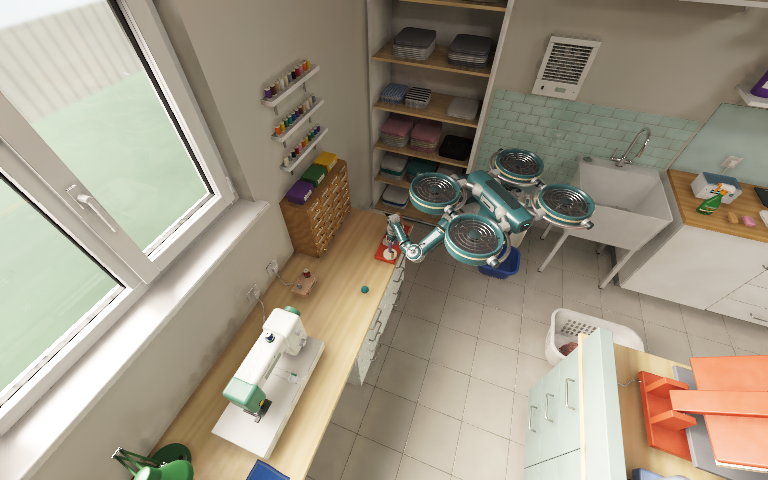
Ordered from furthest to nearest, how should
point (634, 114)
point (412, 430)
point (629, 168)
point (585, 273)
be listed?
point (585, 273)
point (629, 168)
point (634, 114)
point (412, 430)

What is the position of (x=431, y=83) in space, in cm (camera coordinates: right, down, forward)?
(38.2, -125.9, 259.7)

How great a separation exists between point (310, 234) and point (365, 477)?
1.462 m

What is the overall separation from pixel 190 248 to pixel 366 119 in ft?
5.607

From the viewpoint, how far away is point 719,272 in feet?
7.420

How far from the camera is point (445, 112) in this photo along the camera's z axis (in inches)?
95.25

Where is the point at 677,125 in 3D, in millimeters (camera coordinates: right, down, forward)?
(2017, -787, 2218)

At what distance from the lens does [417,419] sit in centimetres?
209.8

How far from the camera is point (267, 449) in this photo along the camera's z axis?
1.263 meters

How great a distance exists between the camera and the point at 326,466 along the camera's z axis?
1.931 meters

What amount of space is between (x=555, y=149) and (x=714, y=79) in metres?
0.939

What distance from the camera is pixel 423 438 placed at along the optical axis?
2029 millimetres

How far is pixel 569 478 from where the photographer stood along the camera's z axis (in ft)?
4.375

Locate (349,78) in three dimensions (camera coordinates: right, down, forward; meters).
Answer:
(-0.224, -1.048, 2.095)

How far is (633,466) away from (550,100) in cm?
223.5

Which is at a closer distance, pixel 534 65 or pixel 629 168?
pixel 534 65

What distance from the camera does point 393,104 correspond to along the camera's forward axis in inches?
98.26

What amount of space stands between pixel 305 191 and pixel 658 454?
6.134 ft

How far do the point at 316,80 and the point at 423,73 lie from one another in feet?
3.820

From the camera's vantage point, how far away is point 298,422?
4.563 feet

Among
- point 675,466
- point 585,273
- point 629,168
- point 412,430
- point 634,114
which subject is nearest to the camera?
point 675,466

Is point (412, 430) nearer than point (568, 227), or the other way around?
point (568, 227)
